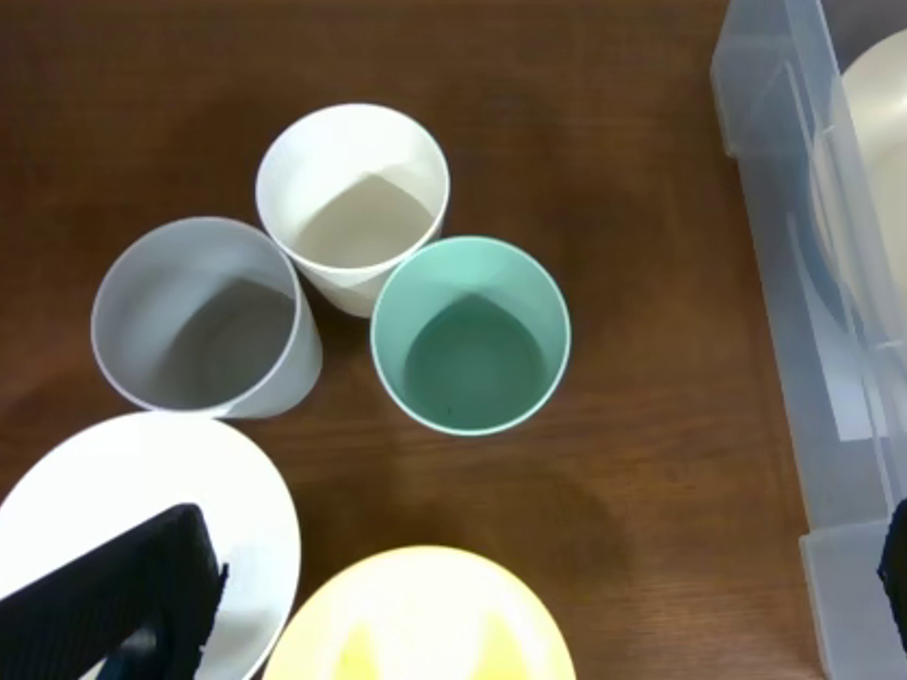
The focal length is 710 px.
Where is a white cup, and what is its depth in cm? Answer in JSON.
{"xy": [351, 172], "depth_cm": 33.1}
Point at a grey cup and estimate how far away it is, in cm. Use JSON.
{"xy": [202, 325], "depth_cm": 32.3}
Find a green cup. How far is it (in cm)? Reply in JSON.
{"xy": [472, 321], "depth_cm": 34.3}
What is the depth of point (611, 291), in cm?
37.0
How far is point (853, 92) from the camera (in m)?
0.357
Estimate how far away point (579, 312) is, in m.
0.364
